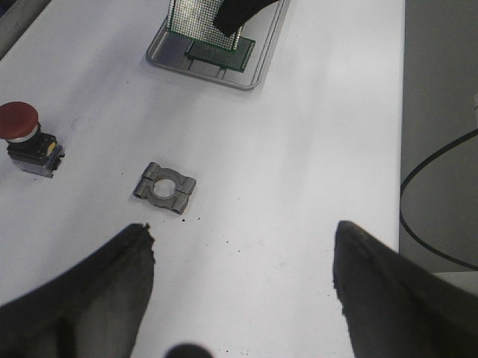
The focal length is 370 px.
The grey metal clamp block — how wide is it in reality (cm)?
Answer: Probably around 5.2 centimetres.
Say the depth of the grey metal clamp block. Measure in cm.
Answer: Its depth is about 36.0 centimetres.
